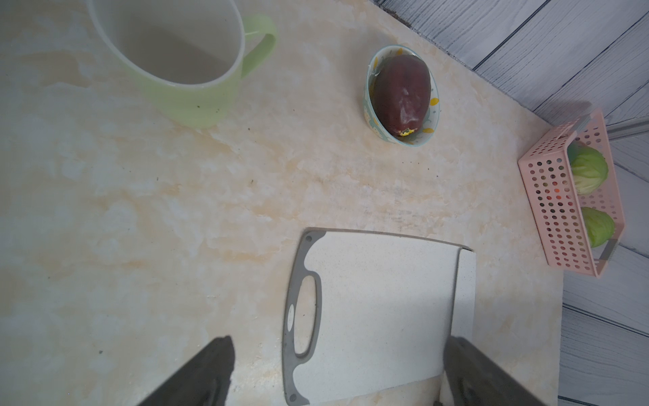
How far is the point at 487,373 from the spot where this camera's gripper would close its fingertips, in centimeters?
5.5

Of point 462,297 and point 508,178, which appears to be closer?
point 462,297

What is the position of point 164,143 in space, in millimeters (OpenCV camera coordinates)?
(-162, -61, 221)

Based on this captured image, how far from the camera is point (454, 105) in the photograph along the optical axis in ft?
1.350

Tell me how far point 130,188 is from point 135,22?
0.126 m

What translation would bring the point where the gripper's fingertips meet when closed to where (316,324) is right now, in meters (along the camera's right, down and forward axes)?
(-0.017, 0.082, 0.190)

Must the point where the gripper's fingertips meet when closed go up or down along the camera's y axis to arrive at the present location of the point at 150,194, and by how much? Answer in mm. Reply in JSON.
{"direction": "up", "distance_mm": 66}

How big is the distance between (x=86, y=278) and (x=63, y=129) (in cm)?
12.0

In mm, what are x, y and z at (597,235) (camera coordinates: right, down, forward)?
(550, 46, 466)

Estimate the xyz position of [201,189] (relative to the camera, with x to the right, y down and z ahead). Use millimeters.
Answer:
(-133, -21, 235)

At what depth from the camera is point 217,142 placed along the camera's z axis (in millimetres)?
242

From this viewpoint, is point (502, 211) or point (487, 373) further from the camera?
point (502, 211)

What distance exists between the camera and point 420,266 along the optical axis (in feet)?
1.198

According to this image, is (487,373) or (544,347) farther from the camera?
(544,347)

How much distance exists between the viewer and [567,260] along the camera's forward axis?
0.502 meters

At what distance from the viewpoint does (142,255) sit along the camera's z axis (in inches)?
8.36

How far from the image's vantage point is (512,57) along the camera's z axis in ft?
1.402

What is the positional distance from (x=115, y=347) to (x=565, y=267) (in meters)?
0.788

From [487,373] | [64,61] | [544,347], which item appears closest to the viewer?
[487,373]

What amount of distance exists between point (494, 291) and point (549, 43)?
43.6cm

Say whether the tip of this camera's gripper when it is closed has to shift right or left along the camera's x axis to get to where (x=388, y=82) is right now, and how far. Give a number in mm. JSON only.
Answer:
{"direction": "right", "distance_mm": 70}

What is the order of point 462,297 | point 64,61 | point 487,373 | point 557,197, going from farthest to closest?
1. point 557,197
2. point 462,297
3. point 64,61
4. point 487,373

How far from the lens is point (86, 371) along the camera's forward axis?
0.194 m

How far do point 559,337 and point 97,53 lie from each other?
3.154ft

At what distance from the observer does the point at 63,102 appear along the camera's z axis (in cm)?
19.2

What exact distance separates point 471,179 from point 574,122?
0.317m

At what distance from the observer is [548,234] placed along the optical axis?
51.4cm
